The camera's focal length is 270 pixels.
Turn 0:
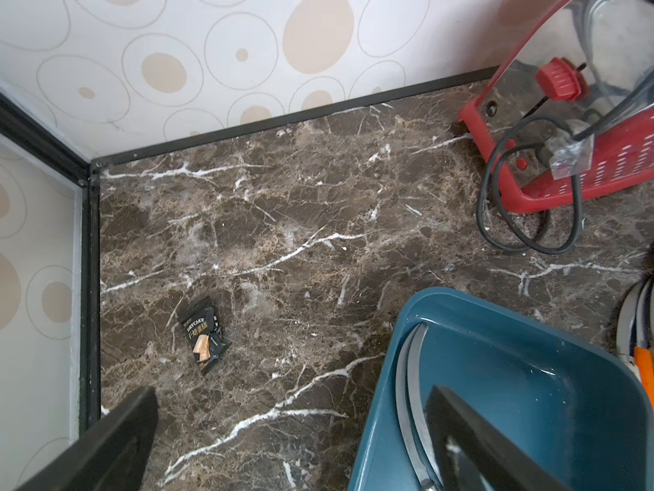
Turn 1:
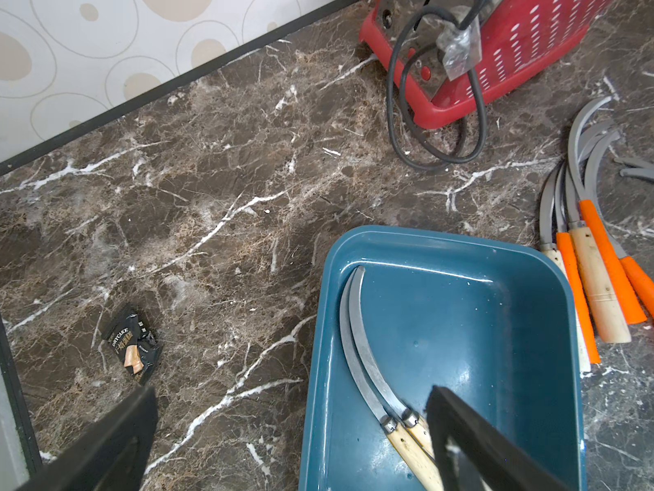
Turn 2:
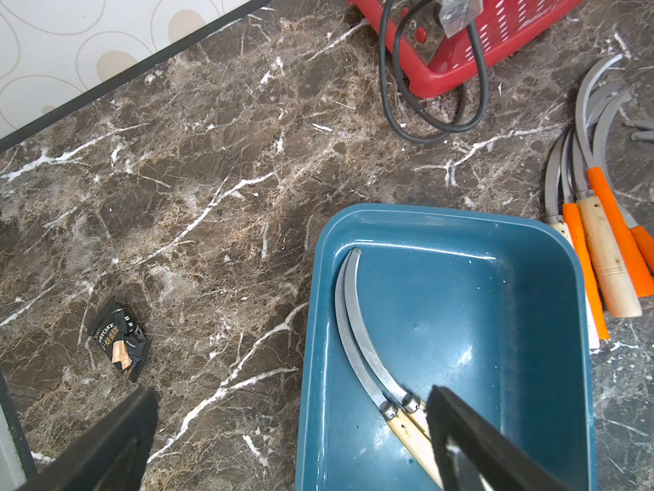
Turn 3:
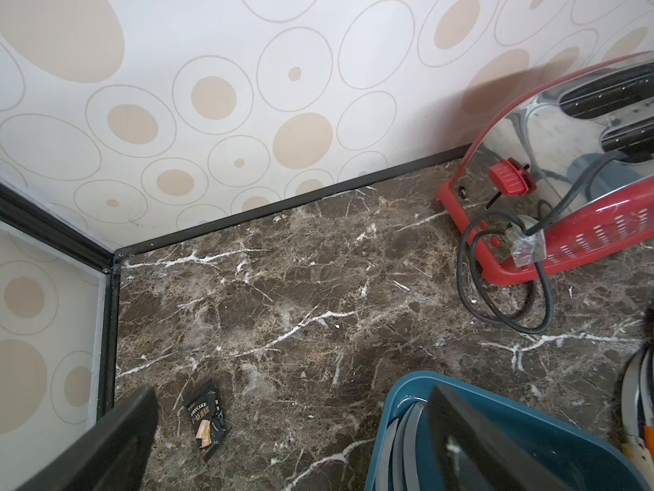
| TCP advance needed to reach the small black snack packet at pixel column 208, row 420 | 0.17 metres |
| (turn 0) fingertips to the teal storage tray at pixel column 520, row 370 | 0.38 metres |
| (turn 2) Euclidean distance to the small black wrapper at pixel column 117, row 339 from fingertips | 0.29 metres |
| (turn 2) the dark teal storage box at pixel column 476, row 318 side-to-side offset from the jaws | right: 0.21 metres |
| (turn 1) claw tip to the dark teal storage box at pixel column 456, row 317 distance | 0.31 metres |
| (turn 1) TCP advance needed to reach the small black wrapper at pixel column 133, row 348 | 0.17 metres |
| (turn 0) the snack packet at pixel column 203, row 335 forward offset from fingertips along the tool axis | 0.20 metres |
